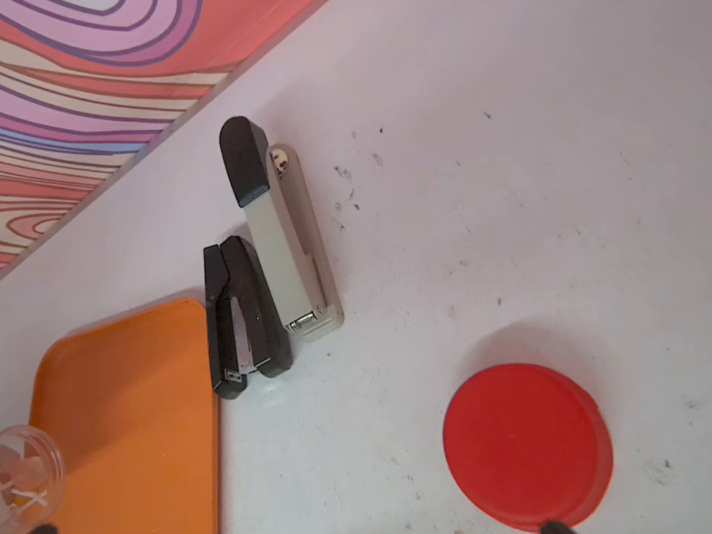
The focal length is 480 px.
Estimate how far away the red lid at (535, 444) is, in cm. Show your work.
Physical span ~ 7.0 cm
Opposite edges: (448, 462), (607, 431)
Apparent span = sqrt((607 - 448)**2 + (462 - 431)**2) = 162 px
Depth = focal length * physical span / apparent span = 480 * 7.0 / 162 = 20.7 cm
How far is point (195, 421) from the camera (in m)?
0.362
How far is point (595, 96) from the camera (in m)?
0.278
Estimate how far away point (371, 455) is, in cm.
28.6
